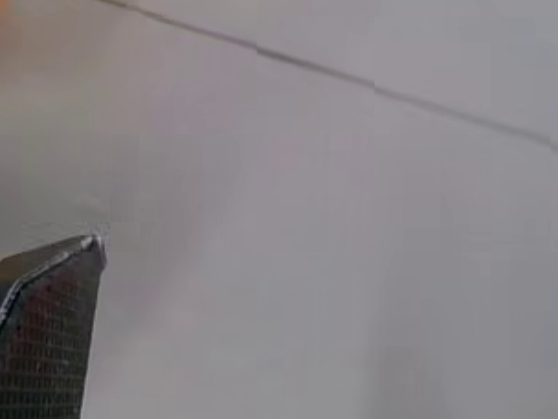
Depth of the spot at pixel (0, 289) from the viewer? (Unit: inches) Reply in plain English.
Close to 2.9 inches.
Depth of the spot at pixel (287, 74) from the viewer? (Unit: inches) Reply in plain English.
Close to 12.0 inches.
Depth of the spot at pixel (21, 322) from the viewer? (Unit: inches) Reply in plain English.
Close to 2.8 inches.
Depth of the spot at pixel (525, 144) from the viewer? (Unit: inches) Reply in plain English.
Close to 11.9 inches.
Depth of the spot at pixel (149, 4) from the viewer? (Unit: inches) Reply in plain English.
Close to 12.5 inches.
